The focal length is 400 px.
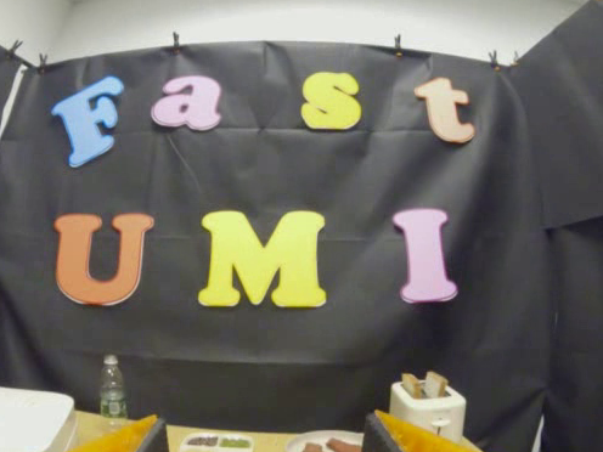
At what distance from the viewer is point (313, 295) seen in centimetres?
109.2

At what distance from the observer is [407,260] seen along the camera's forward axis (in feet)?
3.689

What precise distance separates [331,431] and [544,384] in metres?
0.749

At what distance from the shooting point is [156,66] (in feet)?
4.301

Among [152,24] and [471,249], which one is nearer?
[471,249]

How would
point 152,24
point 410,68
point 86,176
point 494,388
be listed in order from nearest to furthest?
point 494,388, point 86,176, point 410,68, point 152,24

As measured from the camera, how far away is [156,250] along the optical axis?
1.088m

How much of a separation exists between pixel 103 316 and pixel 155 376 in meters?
0.251

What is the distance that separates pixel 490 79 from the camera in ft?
4.765

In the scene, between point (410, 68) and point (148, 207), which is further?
point (410, 68)

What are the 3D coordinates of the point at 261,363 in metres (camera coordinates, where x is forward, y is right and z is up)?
(1.005, -0.104, -0.427)

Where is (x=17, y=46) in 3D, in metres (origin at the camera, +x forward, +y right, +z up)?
(0.978, -0.982, 0.792)

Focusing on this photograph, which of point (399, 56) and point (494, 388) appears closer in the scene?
point (494, 388)

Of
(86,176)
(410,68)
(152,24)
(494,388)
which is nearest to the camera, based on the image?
(494,388)

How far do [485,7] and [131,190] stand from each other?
2601 mm

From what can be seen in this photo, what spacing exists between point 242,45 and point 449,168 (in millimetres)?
937

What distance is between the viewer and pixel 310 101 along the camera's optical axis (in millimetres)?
1336

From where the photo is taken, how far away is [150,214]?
44.03 inches

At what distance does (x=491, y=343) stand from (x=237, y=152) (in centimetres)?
104.7

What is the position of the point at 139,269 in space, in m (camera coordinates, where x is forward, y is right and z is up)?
(1.062, -0.471, -0.136)

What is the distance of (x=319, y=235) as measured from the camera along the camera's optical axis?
116.8 centimetres

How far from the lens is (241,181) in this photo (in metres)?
1.201

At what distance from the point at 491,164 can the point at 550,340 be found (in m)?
0.709
